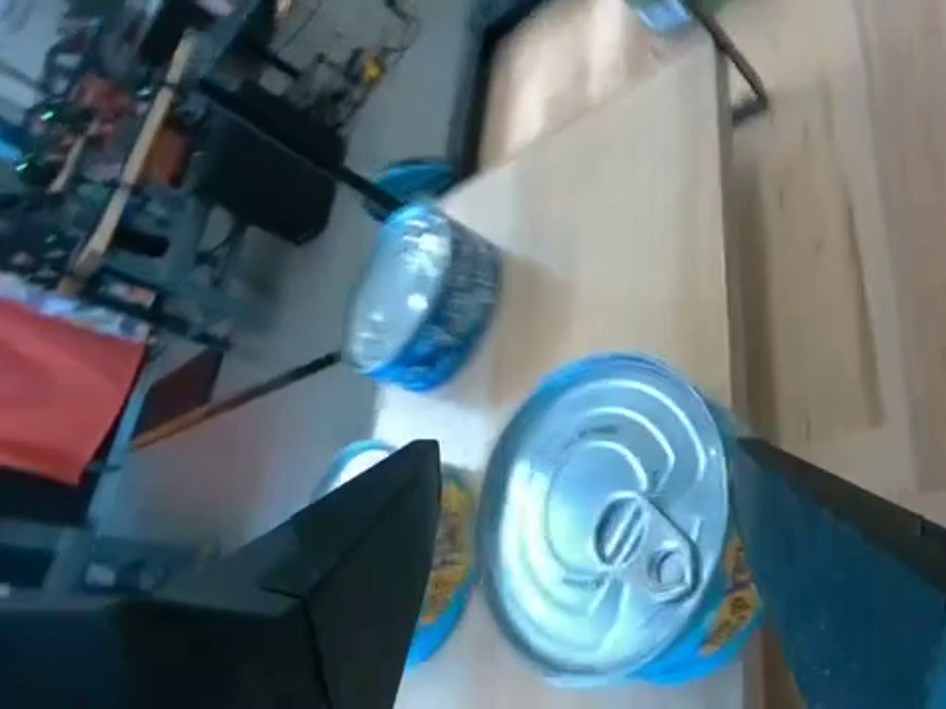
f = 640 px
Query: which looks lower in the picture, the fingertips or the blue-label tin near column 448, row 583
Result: In the picture, the blue-label tin near column 448, row 583 appears lower than the fingertips.
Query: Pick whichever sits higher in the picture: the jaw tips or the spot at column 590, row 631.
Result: The jaw tips are higher in the picture.
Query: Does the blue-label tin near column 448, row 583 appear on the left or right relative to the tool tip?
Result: I'd say left.
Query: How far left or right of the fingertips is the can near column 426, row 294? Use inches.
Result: Something like 2.2 in left.
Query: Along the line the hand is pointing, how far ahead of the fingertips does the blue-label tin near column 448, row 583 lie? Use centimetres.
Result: Around 9.1 cm to go.
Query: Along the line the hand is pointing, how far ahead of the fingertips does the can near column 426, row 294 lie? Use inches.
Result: Estimated 6.7 in.
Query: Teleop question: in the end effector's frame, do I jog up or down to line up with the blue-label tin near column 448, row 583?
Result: It's down.
